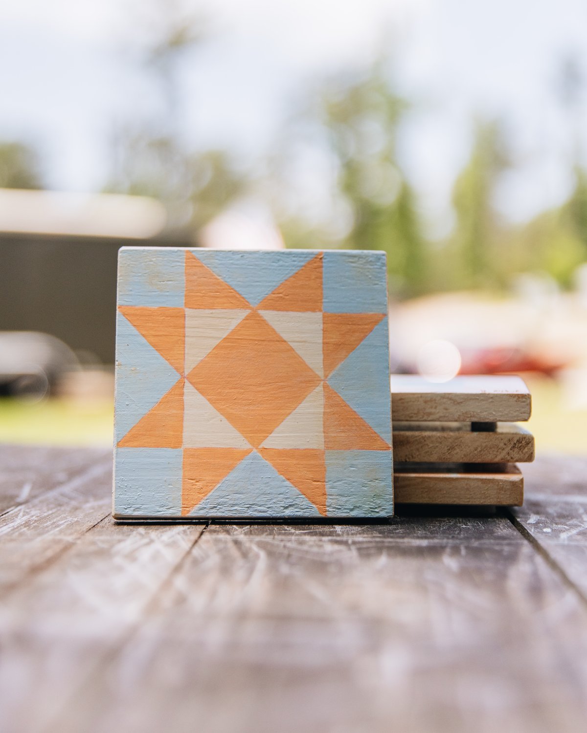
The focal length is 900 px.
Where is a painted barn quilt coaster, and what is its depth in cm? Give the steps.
Position in the image: (252, 385)
Edges: (116, 357), (389, 414)
Apparent span = √((389 − 116)² + (414 − 357)²) = 279 px
True span ≈ 10.3 cm
Depth = focal length × true span / apparent span = 900 × 10.3 / 279 = 33.2 cm
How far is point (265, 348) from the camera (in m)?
0.33
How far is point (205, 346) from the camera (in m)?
0.33
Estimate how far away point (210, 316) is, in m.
0.33
